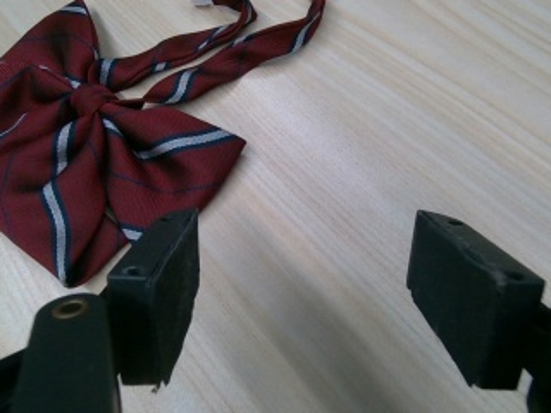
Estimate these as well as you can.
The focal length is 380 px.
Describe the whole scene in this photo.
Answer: A dark red bow with navy and light grey stripes lies on a pale wood-grain surface at the upper left, with its strap trailing toward the top. Two black gripper jaws reach in from the lower left and right. The surface between the jaws is empty.
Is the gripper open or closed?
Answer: It is open.
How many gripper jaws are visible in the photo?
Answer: There are two gripper jaws visible.
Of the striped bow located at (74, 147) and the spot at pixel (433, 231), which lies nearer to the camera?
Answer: The spot at pixel (433, 231).
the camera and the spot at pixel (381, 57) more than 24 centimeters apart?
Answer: Nope.
